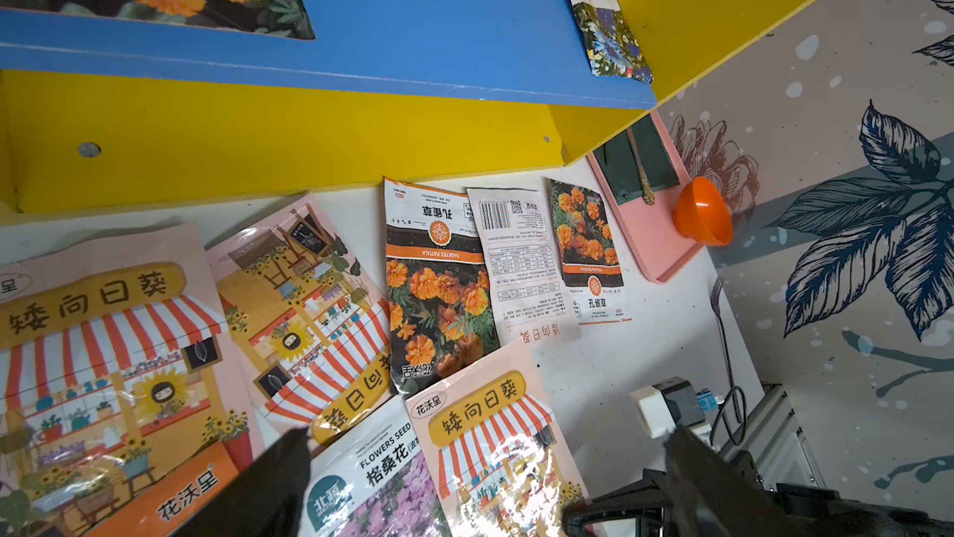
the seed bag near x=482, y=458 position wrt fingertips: left 0.5 centimetres / down 20.6 centimetres / forward 13.2 centimetres
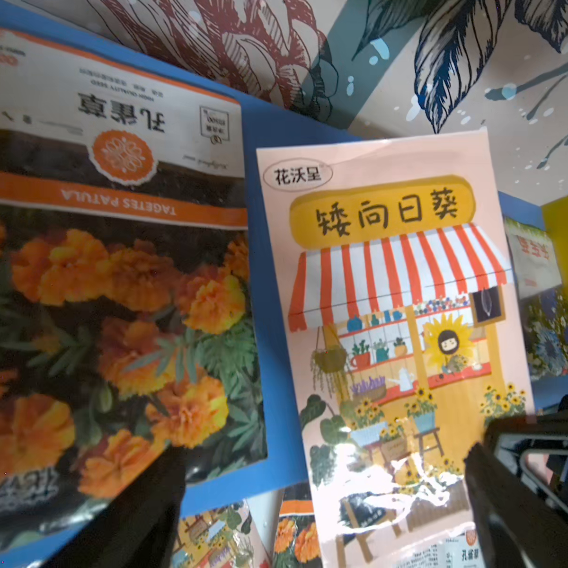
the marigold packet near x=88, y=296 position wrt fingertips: left 9.1 centimetres / up 2.7 centimetres / forward 4.4 centimetres
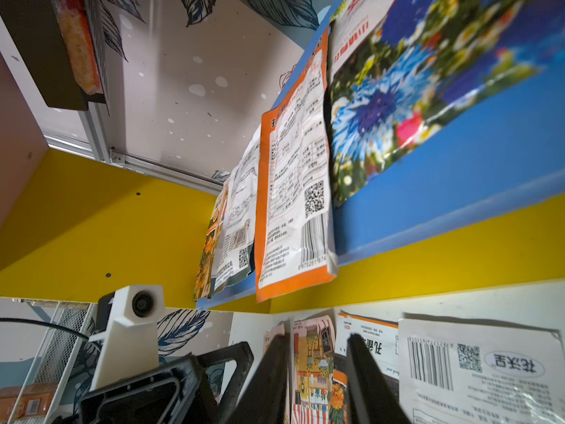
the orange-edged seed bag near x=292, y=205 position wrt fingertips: left 1.4 centimetres / up 2.5 centimetres / forward 6.9 centimetres
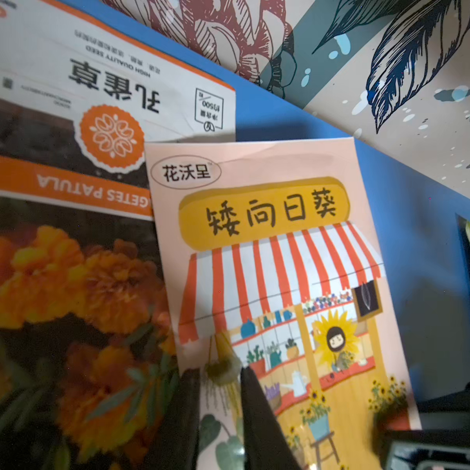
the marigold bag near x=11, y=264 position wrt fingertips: left 5.9 centimetres / up 4.6 centimetres / forward 0.0 centimetres
